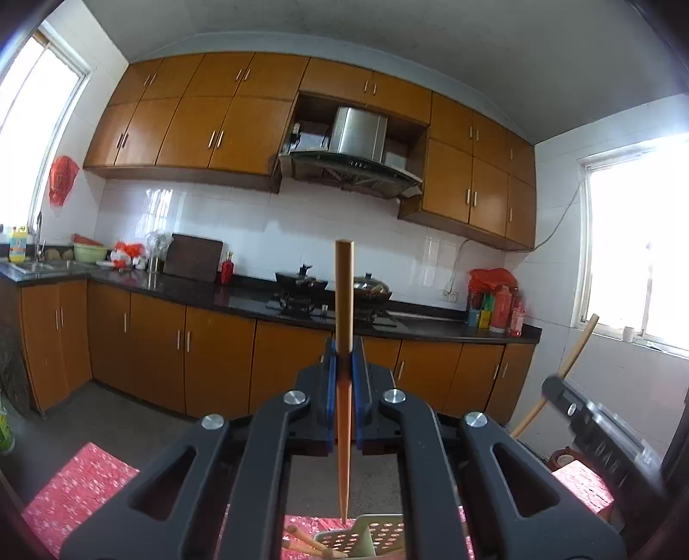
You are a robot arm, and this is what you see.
Compute the depth of point column 259, row 352 in camera coordinates. Answer in a sentence. Answer: The distance between the lens and point column 259, row 352 is 1.24 m.
What distance separates point column 521, row 107 from the camera? Answer in a sentence. Answer: Looking through the camera, point column 521, row 107 is about 1.46 m away.
Find the distance between point column 525, row 192 and the camera. Answer in a sentence. Answer: From where the picture was taken, point column 525, row 192 is about 1.71 m away.
Based on this photo, what's the distance between point column 198, row 135 and point column 521, row 107? Answer in a sentence. Answer: Measured point to point, point column 198, row 135 and point column 521, row 107 are 2.44 m apart.
How far is point column 410, row 320 from me, looking through this camera? Answer in a sentence. Answer: Judging by eye, point column 410, row 320 is 1.72 m from the camera.
Quick one: depth of point column 198, row 135? Answer in a sentence. Answer: From where the picture was taken, point column 198, row 135 is about 1.27 m away.
What's the camera depth reading for point column 176, row 328? Answer in a sentence. Answer: The range from the camera to point column 176, row 328 is 1.15 m.
